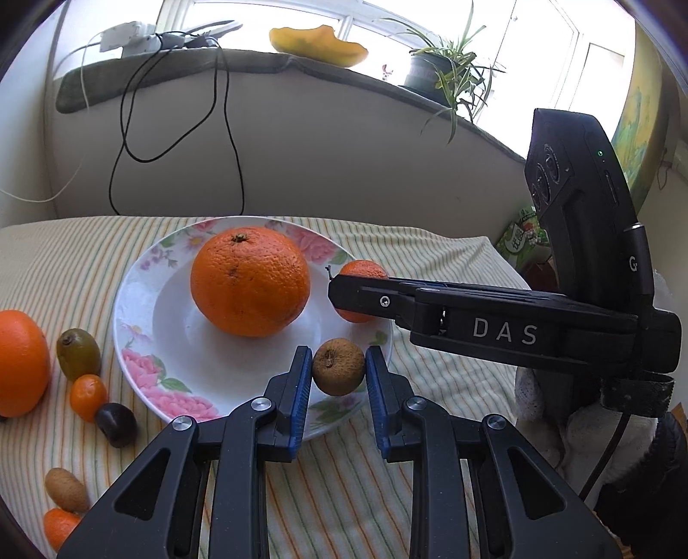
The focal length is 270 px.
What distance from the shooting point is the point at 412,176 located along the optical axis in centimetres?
50.0

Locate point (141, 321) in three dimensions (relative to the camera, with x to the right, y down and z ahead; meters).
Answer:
(-0.117, 0.021, 0.124)

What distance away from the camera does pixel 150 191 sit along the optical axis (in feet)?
1.16

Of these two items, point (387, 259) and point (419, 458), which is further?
point (387, 259)

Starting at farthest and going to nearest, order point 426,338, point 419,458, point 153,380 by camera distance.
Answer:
point 153,380
point 426,338
point 419,458

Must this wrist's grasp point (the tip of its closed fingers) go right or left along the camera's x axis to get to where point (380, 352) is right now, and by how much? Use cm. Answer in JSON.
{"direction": "right", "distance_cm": 1.9}

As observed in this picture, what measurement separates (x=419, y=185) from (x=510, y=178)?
298 millimetres

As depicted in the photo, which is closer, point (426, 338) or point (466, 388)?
point (426, 338)

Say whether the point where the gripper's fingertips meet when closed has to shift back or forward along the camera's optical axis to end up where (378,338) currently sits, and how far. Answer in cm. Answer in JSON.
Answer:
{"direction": "forward", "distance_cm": 3.2}

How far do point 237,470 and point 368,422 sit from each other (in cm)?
11.3

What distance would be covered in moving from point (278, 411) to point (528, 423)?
0.11 meters

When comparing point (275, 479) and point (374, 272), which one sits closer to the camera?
point (275, 479)

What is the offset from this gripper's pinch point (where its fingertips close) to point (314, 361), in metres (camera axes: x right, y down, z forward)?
(-0.011, 0.000, -0.012)

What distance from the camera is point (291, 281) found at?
0.468 ft

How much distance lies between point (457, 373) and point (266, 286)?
0.540ft

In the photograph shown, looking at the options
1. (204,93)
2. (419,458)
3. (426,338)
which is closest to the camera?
(419,458)

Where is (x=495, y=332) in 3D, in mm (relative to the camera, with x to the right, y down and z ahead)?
(46, 14, 67)

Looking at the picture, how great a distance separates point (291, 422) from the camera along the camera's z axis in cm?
7.3

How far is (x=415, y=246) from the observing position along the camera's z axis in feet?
1.04

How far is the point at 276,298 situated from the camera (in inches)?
5.36

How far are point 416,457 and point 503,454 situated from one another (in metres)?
0.03

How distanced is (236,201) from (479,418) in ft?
1.56

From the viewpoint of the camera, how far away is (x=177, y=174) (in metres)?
0.36

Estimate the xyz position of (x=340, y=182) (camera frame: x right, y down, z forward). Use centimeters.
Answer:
(0.3, -19.4, 47.2)

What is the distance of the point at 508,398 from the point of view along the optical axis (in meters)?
0.18

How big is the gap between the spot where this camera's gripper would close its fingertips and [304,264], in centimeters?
6.0

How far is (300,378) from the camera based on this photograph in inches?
3.79
